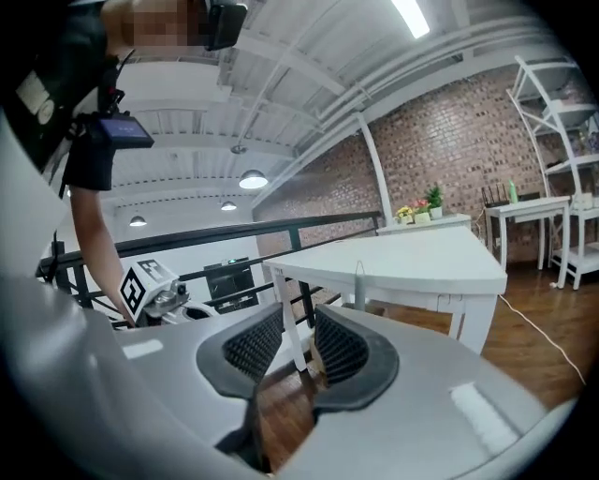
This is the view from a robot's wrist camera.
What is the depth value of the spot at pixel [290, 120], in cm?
198.1
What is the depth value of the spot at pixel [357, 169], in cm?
206.3
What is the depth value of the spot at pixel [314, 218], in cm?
112.7
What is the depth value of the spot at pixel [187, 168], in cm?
272.0
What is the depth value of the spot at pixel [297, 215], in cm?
350.8
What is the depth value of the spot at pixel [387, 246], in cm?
45.7
